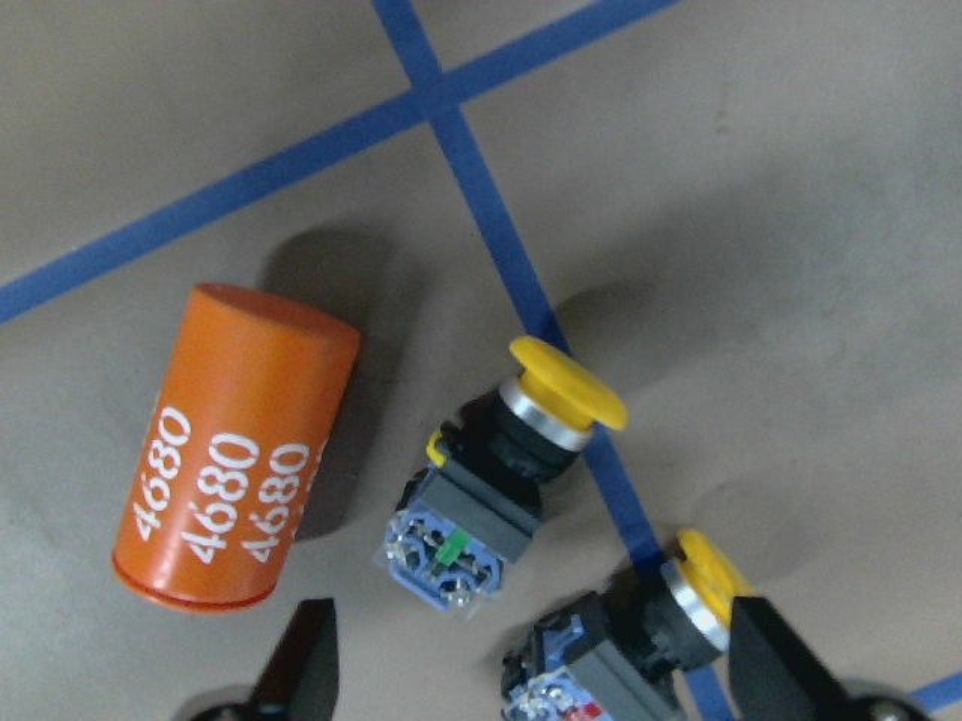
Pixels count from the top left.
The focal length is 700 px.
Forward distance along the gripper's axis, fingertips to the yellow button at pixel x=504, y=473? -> roughly 32 millimeters
